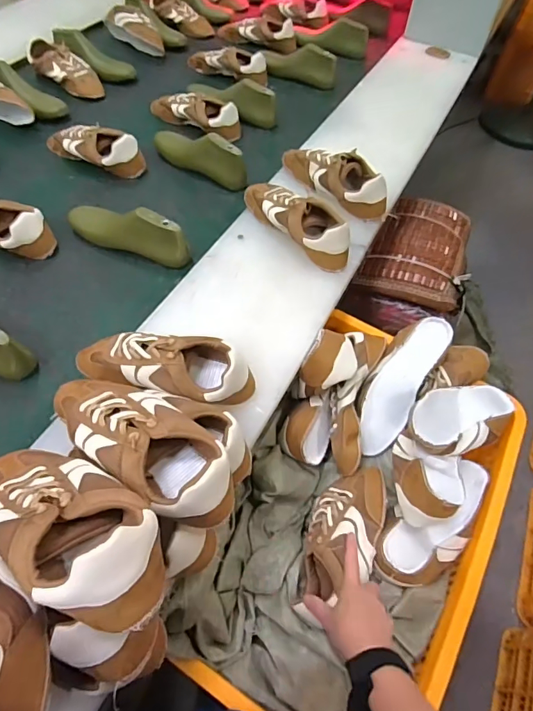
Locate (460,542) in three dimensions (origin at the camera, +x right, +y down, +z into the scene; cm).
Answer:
(28.7, 27.6, 65.5)

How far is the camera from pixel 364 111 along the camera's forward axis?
3.576 ft

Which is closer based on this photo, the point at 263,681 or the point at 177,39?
the point at 263,681

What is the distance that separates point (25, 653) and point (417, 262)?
3.152ft

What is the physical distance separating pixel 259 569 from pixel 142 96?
119.0 cm

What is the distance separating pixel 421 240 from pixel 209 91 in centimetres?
63.5

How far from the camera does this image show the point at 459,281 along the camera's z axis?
0.987 metres

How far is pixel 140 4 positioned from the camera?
1.349 metres

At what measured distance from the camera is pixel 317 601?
0.571 metres

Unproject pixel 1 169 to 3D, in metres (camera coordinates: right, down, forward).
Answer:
(-0.587, -0.412, 0.984)

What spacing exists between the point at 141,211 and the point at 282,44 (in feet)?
3.062

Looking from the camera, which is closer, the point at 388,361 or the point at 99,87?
the point at 388,361

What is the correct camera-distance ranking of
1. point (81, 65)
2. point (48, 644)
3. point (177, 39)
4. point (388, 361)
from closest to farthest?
point (48, 644) < point (388, 361) < point (81, 65) < point (177, 39)

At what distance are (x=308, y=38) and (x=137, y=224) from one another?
39.84 inches

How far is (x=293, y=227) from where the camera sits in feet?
2.451

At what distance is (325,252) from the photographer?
2.400 ft

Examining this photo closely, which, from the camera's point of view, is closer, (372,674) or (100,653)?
(100,653)

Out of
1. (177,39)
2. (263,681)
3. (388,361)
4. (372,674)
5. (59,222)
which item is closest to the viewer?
(372,674)

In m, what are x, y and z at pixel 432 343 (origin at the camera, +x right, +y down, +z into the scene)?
(0.266, -0.019, 0.713)

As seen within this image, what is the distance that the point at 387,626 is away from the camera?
1.733 feet

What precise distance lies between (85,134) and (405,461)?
35.77 inches

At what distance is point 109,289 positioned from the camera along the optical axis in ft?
2.539

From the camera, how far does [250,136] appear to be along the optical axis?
3.723 ft
